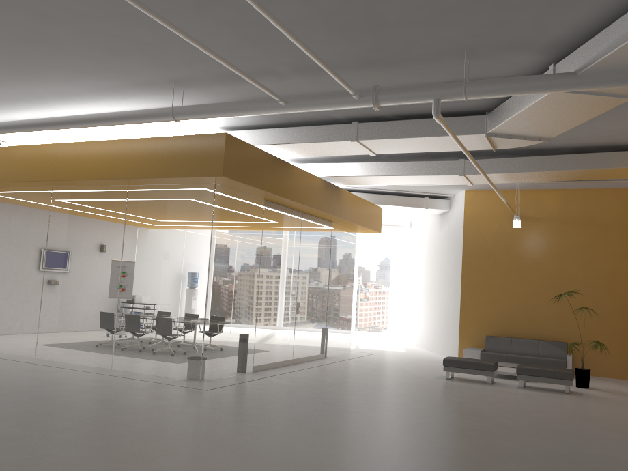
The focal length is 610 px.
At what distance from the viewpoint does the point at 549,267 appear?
49.4 ft

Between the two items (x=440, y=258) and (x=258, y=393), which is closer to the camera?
(x=258, y=393)

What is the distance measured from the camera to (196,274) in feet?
33.0

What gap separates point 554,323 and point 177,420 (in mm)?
10814

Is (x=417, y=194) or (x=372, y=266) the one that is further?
(x=372, y=266)

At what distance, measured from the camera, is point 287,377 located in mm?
10971

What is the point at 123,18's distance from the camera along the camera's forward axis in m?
6.73

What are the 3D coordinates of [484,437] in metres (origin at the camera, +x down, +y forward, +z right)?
(2.40, 7.21, 2.03)

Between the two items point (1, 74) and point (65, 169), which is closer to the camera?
point (1, 74)

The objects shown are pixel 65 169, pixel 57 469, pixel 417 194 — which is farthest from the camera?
pixel 417 194

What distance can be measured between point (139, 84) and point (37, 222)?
173 inches

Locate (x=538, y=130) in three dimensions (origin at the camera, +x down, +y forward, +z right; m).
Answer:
(-1.52, 8.75, 3.23)

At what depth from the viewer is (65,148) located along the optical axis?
10892 mm

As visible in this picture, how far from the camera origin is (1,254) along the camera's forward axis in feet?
39.5

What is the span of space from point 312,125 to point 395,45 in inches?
148

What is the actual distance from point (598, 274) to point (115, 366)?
1115 centimetres

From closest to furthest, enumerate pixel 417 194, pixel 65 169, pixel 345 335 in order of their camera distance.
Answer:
pixel 65 169, pixel 345 335, pixel 417 194

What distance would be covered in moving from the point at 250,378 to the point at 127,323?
2.36 m

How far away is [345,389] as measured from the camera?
33.1ft

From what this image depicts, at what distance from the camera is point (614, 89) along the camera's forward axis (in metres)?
6.94

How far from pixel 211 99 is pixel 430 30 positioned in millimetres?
4098

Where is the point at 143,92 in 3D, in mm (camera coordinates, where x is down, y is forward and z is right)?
(-2222, 9375, -2647)

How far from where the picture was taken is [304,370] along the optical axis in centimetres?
1204
